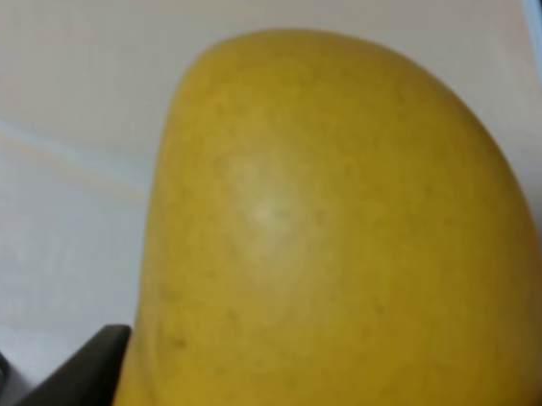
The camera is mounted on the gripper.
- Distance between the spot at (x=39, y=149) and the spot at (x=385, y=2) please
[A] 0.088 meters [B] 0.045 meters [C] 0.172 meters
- C
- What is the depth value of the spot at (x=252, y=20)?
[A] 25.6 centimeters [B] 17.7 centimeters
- A
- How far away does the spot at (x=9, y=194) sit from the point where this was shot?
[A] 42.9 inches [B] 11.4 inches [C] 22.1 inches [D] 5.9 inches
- B
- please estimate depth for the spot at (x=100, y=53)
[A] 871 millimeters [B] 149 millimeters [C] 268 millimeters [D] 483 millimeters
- C
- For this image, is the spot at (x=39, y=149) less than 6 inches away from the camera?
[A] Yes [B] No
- B
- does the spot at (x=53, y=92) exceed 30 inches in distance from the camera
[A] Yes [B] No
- B
